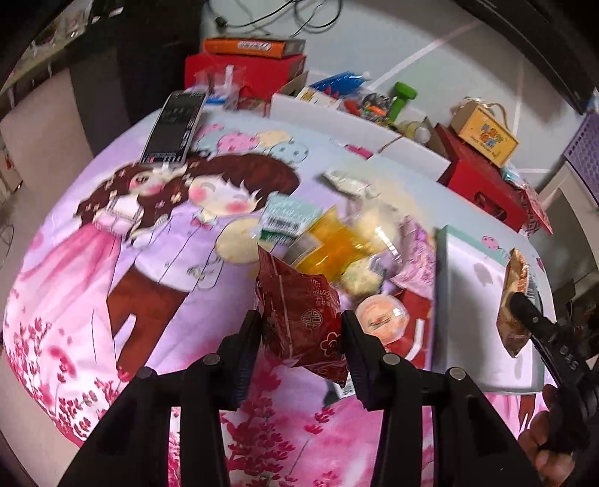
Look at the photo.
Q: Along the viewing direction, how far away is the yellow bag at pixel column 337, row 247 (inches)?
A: About 7.8 inches.
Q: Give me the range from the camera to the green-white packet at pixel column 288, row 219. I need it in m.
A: About 0.240 meters.
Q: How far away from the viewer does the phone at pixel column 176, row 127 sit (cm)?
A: About 28.7 centimeters.
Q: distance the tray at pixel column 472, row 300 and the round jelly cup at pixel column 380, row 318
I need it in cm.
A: About 19.5 centimeters.
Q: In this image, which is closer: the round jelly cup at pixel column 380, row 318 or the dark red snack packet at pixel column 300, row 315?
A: The dark red snack packet.
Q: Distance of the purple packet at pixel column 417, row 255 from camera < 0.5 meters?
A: Yes.
